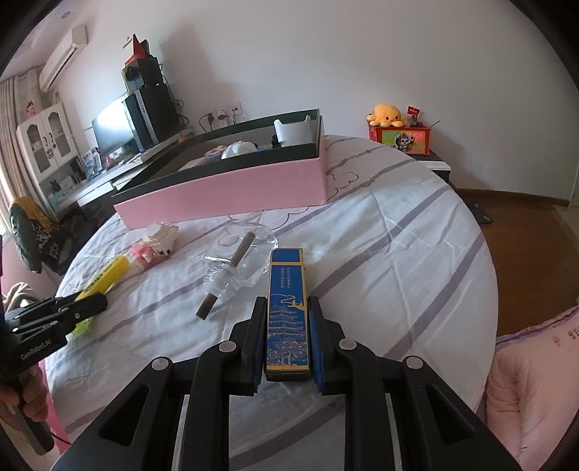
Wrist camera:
From the image, the width of the box at [288, 336] is estimated at 1.8 centimetres.
